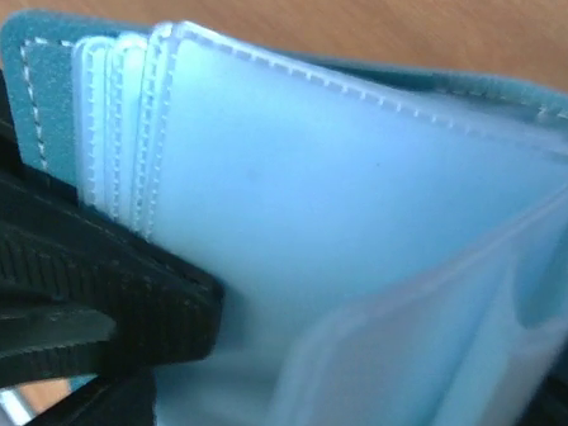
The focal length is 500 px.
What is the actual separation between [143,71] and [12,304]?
0.050 m

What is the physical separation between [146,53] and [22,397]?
310 mm

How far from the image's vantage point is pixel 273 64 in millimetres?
64

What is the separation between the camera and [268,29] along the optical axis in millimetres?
314

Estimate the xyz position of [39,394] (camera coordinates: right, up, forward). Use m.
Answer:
(-0.146, -0.109, 0.308)

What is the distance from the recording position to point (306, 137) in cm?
6.6

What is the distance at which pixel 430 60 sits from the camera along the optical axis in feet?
0.937

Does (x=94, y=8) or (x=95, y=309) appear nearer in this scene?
(x=95, y=309)

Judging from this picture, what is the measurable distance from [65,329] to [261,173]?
4.3cm

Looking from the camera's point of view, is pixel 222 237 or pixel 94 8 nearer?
pixel 222 237

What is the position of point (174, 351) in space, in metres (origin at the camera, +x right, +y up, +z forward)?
(-0.018, -0.023, 0.083)

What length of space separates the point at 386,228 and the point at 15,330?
0.206 ft

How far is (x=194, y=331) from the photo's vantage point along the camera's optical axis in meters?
0.081

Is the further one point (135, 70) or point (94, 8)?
point (94, 8)

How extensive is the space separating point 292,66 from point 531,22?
271mm

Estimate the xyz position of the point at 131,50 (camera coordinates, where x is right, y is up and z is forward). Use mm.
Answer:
(-20, 21, 66)

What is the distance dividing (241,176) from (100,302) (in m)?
0.029

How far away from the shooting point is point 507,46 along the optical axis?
0.906 feet

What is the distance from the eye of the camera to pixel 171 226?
0.250 feet

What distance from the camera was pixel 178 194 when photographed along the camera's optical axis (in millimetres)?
73

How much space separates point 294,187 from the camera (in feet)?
0.226
